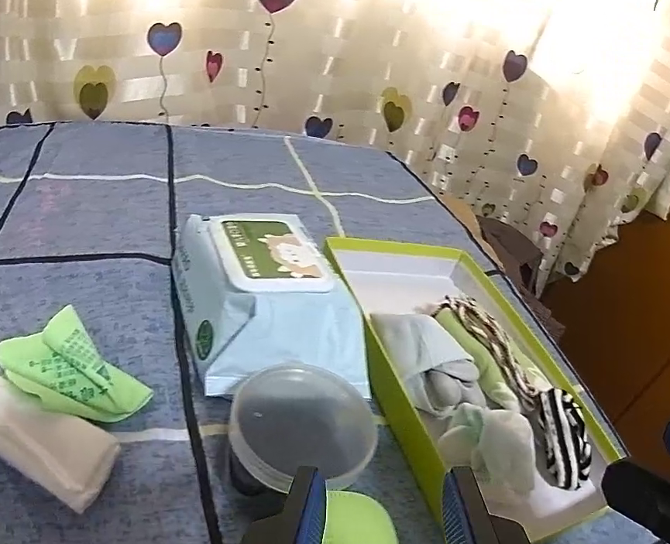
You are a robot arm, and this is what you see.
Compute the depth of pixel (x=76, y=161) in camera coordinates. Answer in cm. 46.8
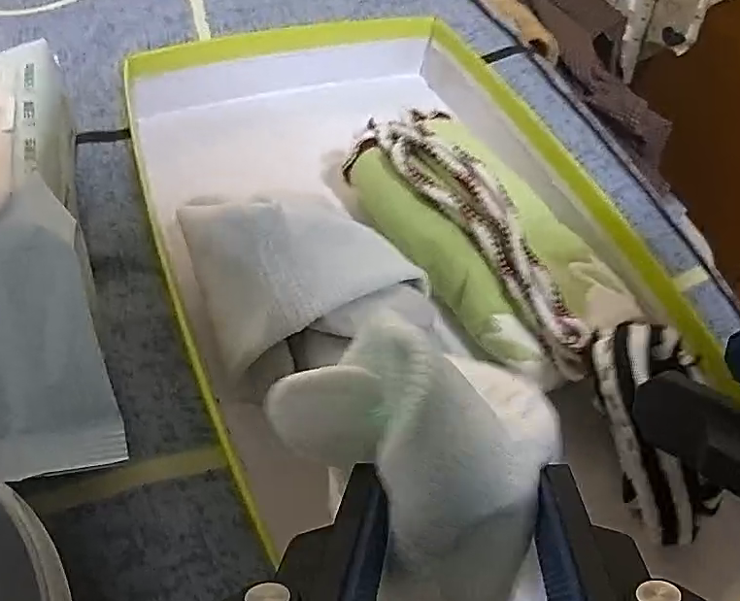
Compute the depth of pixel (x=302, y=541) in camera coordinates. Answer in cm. 9.5
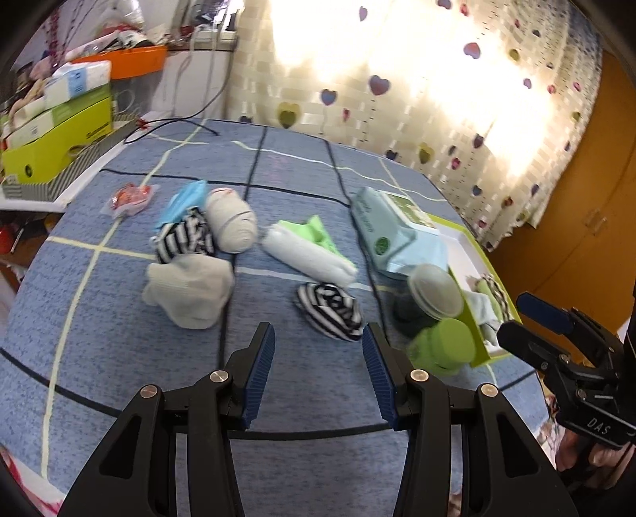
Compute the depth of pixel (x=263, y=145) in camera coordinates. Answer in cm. 46.1
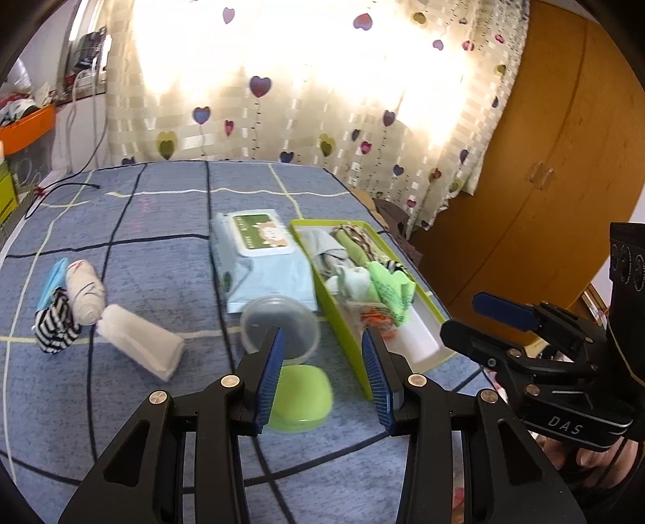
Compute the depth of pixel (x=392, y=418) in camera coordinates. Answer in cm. 6.7
